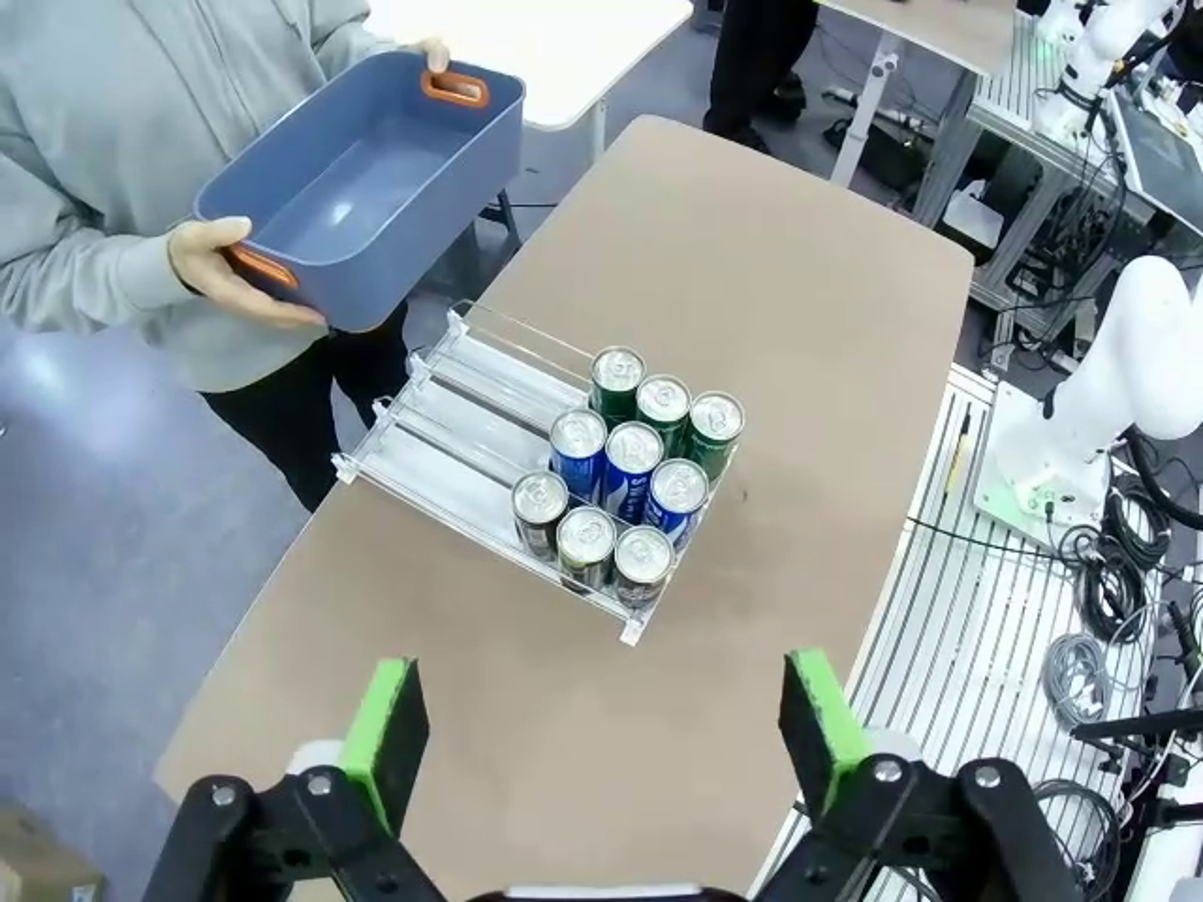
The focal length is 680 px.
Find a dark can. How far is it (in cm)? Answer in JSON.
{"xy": [540, 493], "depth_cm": 60.1}
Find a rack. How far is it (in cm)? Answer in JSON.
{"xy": [448, 446], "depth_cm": 74.9}
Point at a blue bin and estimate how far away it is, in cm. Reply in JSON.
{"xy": [361, 186], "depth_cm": 60.2}
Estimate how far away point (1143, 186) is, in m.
1.224
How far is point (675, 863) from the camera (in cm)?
57.0
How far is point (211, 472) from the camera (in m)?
1.678
